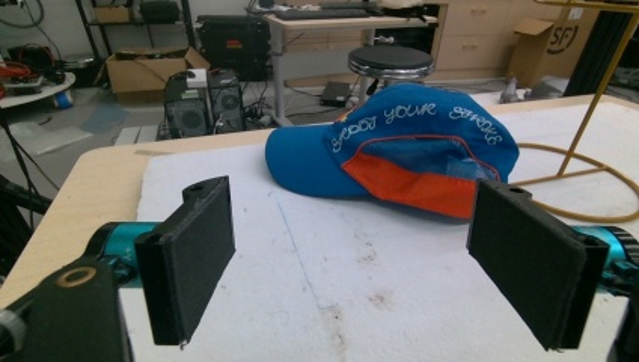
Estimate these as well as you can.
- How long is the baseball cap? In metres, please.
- about 0.248 m
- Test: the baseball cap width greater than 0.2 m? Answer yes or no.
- no
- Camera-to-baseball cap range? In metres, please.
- about 0.315 m
